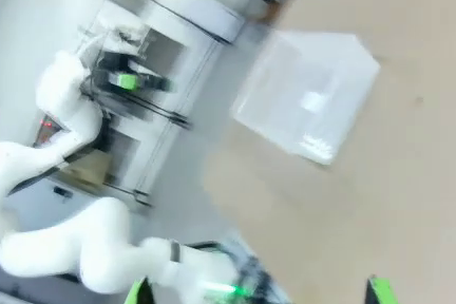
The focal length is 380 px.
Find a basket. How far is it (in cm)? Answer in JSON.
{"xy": [308, 93], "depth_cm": 72.9}
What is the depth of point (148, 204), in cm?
409.9
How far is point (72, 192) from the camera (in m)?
3.52
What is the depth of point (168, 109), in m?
3.91
